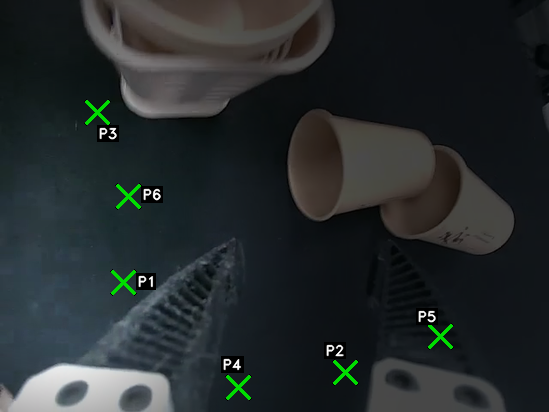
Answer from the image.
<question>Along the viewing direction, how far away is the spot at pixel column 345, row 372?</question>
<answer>Around 0.336 m.</answer>
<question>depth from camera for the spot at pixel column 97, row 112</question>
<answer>Around 0.256 m.</answer>
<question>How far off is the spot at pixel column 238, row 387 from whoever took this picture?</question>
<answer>Around 0.307 m.</answer>
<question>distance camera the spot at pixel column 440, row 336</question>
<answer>Around 0.090 m.</answer>
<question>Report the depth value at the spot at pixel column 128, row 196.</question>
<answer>Around 0.267 m.</answer>
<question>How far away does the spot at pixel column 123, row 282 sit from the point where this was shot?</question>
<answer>Around 0.273 m.</answer>
